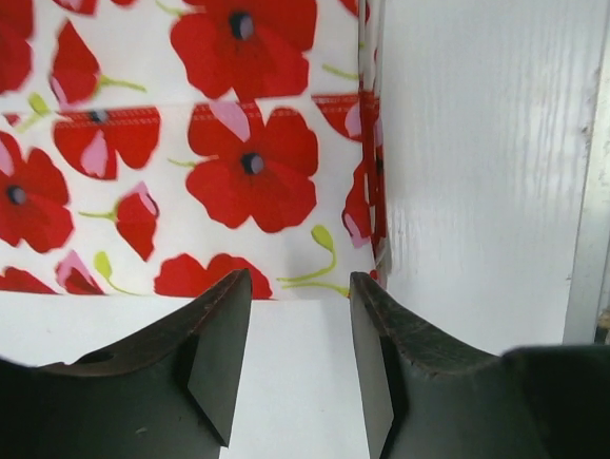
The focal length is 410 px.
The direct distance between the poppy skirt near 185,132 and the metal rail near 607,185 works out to 176 mm.
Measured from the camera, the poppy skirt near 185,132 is 174 mm away.
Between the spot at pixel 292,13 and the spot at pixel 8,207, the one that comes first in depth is the spot at pixel 292,13.
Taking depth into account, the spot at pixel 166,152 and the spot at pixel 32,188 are 77 mm apart.
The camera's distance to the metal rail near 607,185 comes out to 166 mm.
